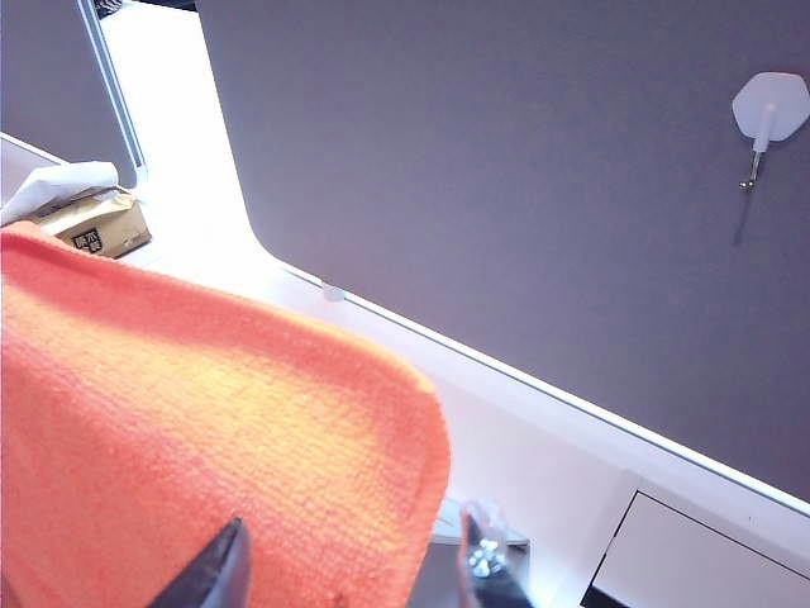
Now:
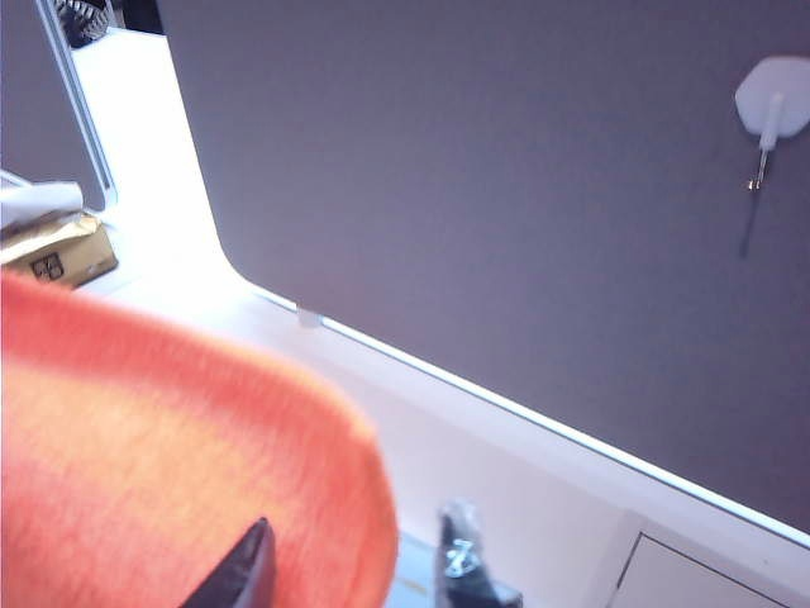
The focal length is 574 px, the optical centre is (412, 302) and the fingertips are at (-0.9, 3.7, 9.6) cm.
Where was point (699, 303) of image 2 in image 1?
[696, 287]
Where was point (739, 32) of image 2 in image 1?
[737, 48]
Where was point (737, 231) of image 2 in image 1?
[732, 224]
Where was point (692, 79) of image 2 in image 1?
[694, 87]
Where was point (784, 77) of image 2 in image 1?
[775, 89]
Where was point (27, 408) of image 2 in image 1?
[142, 368]
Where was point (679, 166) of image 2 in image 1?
[681, 164]
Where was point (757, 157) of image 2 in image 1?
[751, 158]
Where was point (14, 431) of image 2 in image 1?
[136, 385]
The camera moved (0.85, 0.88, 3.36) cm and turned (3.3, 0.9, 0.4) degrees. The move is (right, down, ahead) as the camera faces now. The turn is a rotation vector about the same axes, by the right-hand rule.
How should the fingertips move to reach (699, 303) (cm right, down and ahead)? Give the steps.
In image 1: (696, 287)
Lens distortion: small
With the camera's turn undone = (696, 287) rotated by (-3.3, -0.9, -0.4) degrees = (685, 318)
Disparity in y = 318 − 303 = 15 px
Pixels from centre = 318 − 302 = 16 px
Depth = (focal length × move down − pixels from centre × move ahead) ÷ disparity = (574 × 0.88 − 16 × 3.36) ÷ 15 = (505.12 − 53.76) ÷ 15 = 451.36 ÷ 15 = 30.1 cm
Right of the camera ≈ 14.9 cm
Down from the camera ≈ 0.1 cm
From the fingertips = (right, down, depth) − fingertips = (14.9, 0.1, 30.1) − (-0.9, 3.7, 9.6) = (15.8, -3.6, 20.5) cm
Between the fingers? no
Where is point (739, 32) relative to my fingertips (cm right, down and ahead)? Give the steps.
In image 1: (737, 48)
Lens distortion: small
With the camera's turn undone = (737, 48) rotated by (-3.3, -0.9, -0.4) degrees = (716, 86)
Disparity in y = 86 − 32 = 54 px
Pixels from centre = 86 − 302 = -216 px
Depth = (focal length × move down − pixels from centre × move ahead) ÷ disparity = (574 × 0.88 − (-216) × 3.36) ÷ 54 = (505.12 − (-725.76)) ÷ 54 = 1230.88 ÷ 54 = 22.8 cm
Right of the camera = (x − centre x) × depth ÷ focal length = (739 − 412) × 22.8 ÷ 574 = 13.0 cm
Down from the camera = (y − centre y) × depth ÷ focal length = (32 − 302) × 22.8 ÷ 574 = -10.7 cm
From the fingertips = (right, down, depth) − fingertips = (13.0, -10.7, 22.8) − (-0.9, 3.7, 9.6) = (13.9, -14.4, 13.2) cm
Between the fingers? no
